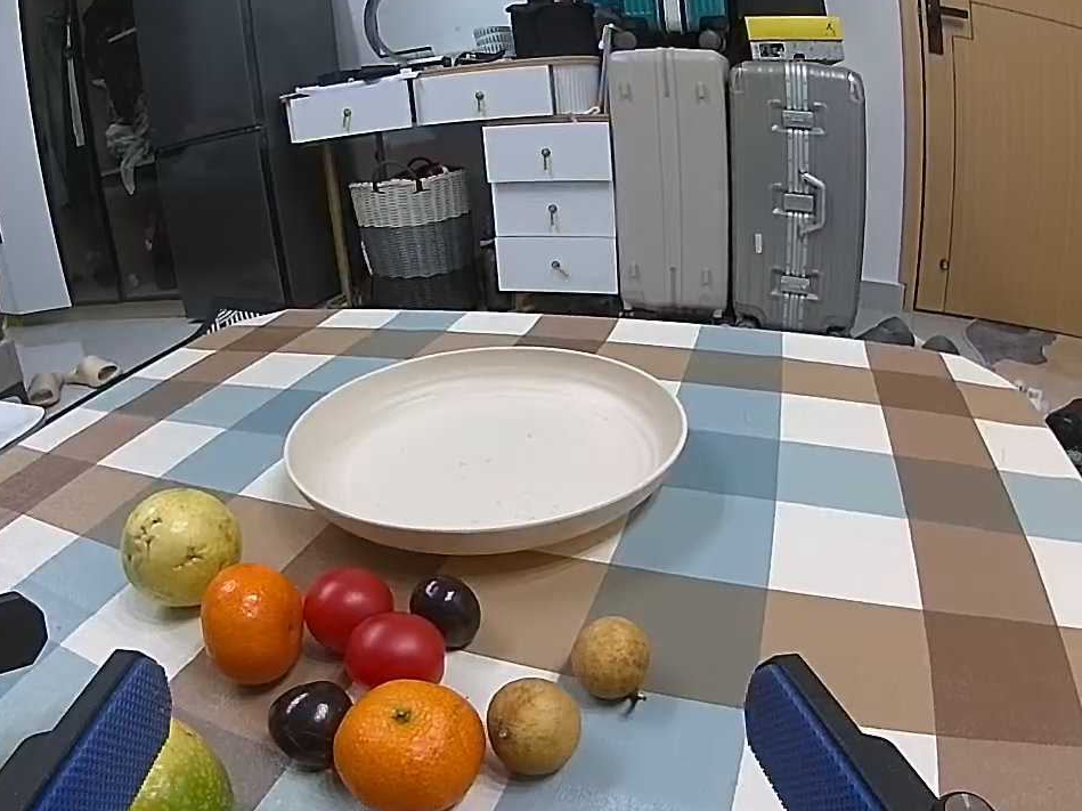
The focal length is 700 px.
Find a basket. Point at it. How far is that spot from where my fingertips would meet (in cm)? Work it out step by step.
Where the fingertips would meet: at (463, 662), depth ≈ 12.9 cm
Basket: at (415, 217), depth ≈ 189.5 cm
Ahead = object depth − fingertip depth = 189.5 − 12.9 = 176.6 cm
Right of the fingertips ≈ -11.9 cm
Down from the fingertips ≈ -75.2 cm
Straight-line distance = √(ahead² + right² + down²) = √(176.6² + (-11.9)² + (-75.2)²) = 192.3 cm
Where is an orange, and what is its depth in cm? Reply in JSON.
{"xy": [409, 743], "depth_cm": 17.1}
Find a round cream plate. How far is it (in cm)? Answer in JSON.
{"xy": [479, 448], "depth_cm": 36.9}
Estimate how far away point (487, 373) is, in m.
0.425
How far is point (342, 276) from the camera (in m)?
2.299
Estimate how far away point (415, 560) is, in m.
0.295
